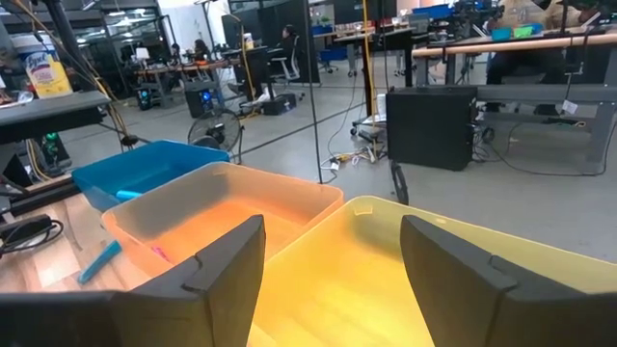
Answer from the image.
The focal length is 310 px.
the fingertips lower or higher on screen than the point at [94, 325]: Higher
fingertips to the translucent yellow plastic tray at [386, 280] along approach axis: 0.159 meters
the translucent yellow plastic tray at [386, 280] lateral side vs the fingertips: Right
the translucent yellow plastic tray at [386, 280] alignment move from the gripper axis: Right by 0.070 meters, down by 0.151 meters
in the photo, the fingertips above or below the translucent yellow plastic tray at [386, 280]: Above
